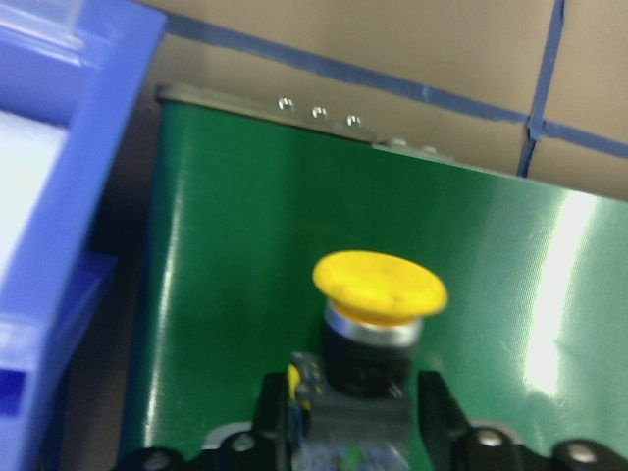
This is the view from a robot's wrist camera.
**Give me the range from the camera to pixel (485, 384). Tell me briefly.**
Approximately 21.1 cm.

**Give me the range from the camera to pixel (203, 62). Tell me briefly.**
Approximately 22.4 cm.

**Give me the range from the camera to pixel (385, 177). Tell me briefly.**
Approximately 18.2 cm.

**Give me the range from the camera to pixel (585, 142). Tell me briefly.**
Approximately 29.9 cm.

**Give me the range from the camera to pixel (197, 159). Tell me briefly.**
Approximately 16.0 cm.

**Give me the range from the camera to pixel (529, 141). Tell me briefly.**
Approximately 28.6 cm.

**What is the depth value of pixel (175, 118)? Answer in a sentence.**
It's roughly 15.8 cm from the lens.

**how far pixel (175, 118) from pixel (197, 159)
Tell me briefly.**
Somewhere around 1.6 cm.

